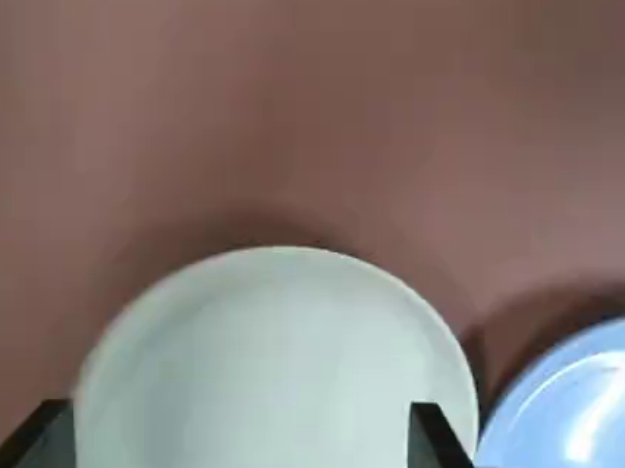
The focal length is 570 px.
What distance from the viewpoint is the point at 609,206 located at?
32.4 cm

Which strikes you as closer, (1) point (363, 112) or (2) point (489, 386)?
(1) point (363, 112)

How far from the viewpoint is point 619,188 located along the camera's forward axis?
12.70 inches

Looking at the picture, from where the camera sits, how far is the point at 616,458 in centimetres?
34.0

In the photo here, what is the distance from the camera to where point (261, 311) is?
0.29 meters

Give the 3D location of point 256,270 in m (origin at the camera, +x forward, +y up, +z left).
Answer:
(0.282, -0.018, 0.028)

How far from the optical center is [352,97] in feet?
0.96

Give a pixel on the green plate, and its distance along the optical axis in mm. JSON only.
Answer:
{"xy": [273, 393], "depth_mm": 304}

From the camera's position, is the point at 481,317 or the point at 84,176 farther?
the point at 481,317

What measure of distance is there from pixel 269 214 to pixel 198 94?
2.80 inches

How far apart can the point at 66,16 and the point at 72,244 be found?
0.364 ft

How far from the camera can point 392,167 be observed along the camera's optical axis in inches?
11.94

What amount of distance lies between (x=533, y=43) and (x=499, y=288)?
0.13 metres

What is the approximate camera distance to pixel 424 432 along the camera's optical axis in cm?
12.5

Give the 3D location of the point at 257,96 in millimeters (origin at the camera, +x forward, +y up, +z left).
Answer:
(287, 70, 28)

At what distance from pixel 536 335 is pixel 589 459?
0.260 ft

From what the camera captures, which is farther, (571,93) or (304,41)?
(571,93)

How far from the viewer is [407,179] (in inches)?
12.03
